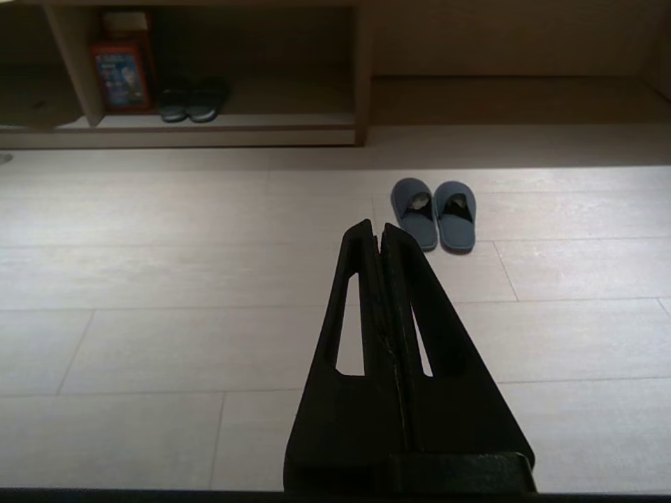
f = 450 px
Is it the spot at pixel (330, 107) or the spot at pixel (75, 187) that's closer to the camera? Answer in a sentence. -> The spot at pixel (75, 187) is the nearer one.
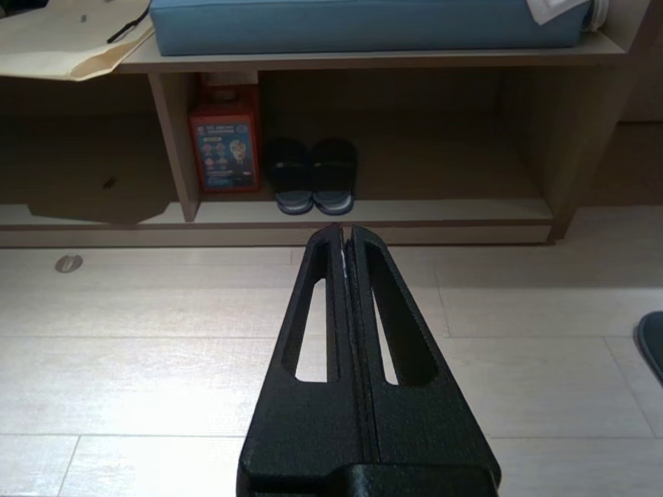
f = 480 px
Is it the spot at pixel (139, 169) or the spot at pixel (474, 345) that's closer to the camera? Answer in a sentence. -> The spot at pixel (474, 345) is the nearer one.
